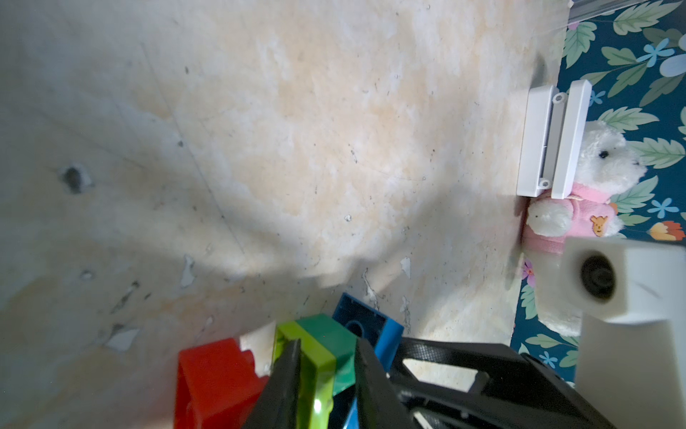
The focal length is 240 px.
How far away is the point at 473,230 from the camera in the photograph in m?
0.264

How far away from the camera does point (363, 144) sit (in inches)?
5.13

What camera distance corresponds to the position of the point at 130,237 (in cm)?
7.1

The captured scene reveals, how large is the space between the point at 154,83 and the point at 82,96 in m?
0.017

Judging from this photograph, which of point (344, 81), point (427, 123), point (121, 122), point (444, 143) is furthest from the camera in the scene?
point (444, 143)

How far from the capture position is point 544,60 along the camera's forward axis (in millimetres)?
388

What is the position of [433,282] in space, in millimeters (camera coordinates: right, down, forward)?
(93, 55, 214)

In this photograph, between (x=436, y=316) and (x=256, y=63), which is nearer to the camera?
(x=256, y=63)

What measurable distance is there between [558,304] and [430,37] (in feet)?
1.333

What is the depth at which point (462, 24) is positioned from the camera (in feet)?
0.618

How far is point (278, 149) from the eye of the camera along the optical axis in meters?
0.098

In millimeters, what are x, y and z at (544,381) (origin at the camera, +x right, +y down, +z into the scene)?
(111, 80, 123)

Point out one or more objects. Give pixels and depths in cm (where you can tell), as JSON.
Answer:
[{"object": "red brick", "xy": [215, 374]}, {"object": "lime brick", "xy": [316, 353], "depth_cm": 9.3}, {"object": "dark-green brick", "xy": [330, 330]}]

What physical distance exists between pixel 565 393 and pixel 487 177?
21.2 cm

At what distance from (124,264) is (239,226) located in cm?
3.5

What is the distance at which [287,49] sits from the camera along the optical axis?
3.74 inches

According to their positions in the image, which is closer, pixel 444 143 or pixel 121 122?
pixel 121 122

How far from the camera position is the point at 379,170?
0.142m
